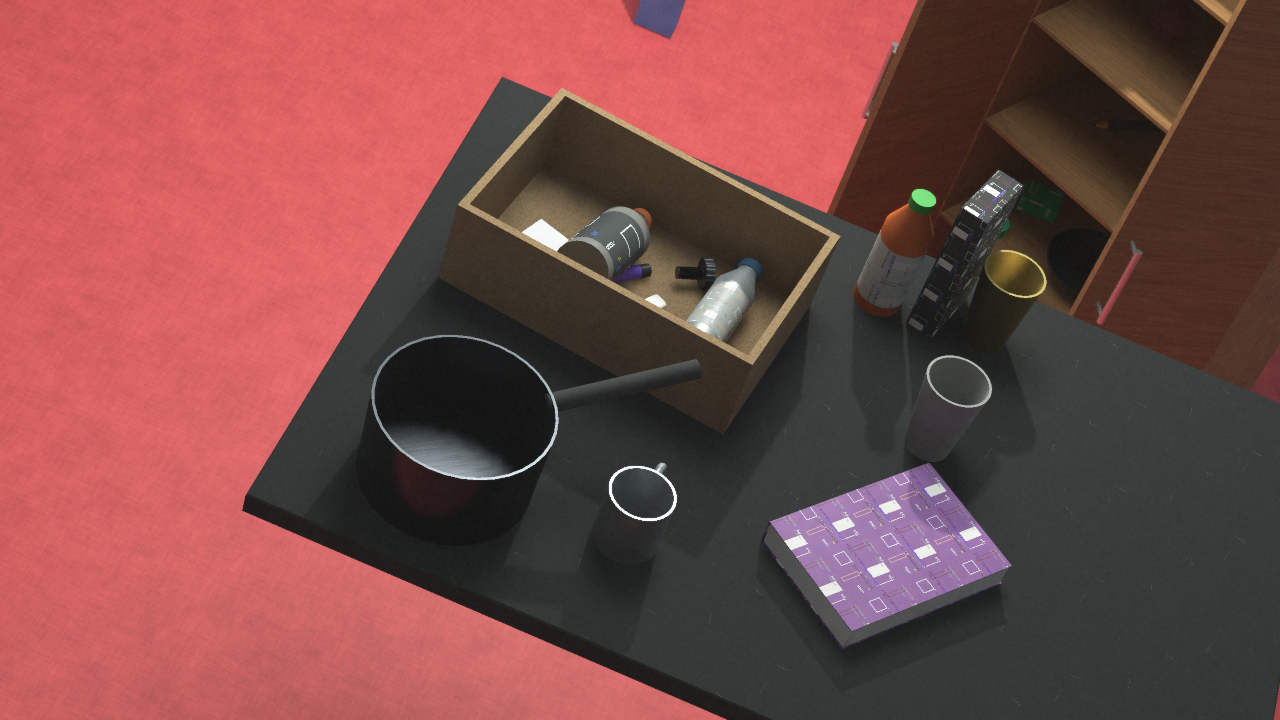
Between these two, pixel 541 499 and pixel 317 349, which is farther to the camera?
pixel 317 349

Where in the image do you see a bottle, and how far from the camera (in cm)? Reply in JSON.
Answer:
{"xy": [896, 256], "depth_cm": 296.0}

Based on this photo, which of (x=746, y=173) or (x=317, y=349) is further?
(x=746, y=173)

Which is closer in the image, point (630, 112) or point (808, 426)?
point (808, 426)

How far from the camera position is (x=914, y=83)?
391.8cm

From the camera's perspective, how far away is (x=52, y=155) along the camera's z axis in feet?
13.65

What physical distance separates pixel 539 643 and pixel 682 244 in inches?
36.63

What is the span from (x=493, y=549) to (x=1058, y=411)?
2.506 ft

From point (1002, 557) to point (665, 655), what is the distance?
42.2 centimetres

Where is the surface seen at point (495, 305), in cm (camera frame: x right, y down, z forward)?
(-16.7, -6.3, 287.5)

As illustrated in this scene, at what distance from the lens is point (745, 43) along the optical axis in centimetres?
482.4

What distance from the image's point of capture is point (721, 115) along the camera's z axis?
4662 millimetres

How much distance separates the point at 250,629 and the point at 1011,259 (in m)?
1.29

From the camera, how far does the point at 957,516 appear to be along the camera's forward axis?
2.79m

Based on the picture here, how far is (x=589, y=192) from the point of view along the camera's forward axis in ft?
9.99

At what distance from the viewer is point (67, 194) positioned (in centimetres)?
410.9

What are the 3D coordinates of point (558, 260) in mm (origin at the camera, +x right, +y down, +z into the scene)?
(-91, -111, 2786)

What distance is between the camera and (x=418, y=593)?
374.2cm
